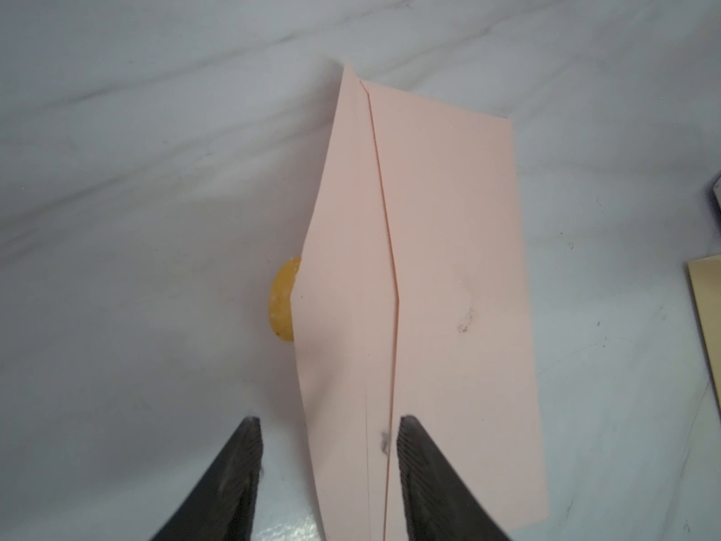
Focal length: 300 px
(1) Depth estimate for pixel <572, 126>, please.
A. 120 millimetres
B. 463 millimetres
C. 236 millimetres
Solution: C
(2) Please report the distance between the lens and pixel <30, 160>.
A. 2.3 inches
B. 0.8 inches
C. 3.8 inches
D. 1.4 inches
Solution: C
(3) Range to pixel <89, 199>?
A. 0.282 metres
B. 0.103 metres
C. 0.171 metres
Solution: B
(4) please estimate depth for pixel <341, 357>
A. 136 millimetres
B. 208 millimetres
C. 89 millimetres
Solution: A
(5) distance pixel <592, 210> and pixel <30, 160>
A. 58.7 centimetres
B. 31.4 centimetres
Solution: B
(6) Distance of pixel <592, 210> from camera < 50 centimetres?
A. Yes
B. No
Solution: A
